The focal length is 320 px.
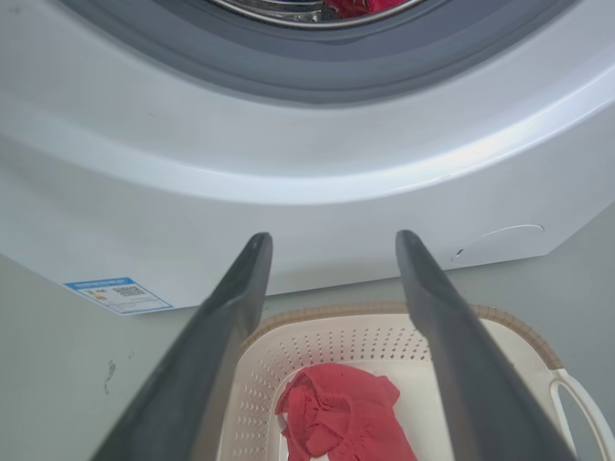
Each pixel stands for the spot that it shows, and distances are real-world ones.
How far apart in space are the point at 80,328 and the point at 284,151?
0.442 metres

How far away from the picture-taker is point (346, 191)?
270 mm

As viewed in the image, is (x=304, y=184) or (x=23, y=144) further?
(x=304, y=184)

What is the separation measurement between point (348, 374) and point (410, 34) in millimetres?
342

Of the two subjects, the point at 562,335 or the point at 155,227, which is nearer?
the point at 155,227

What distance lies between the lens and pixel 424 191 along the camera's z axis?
26.5cm

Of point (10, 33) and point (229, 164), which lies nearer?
point (10, 33)

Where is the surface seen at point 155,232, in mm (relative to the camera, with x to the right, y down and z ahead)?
(-130, 1, 286)

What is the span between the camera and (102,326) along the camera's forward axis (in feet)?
1.585

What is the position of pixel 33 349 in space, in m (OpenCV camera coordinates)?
(-0.389, 0.169, 0.478)

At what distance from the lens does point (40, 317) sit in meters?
0.502

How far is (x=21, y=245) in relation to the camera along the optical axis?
0.950 ft

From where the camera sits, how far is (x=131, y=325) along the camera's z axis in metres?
0.478

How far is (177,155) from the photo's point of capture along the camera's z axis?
0.239m

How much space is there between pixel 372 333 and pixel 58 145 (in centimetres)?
30.3

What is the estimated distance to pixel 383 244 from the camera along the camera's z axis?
0.342 meters

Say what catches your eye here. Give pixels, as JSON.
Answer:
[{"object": "basket", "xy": [509, 320]}]

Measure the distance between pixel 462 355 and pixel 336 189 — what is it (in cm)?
21.4
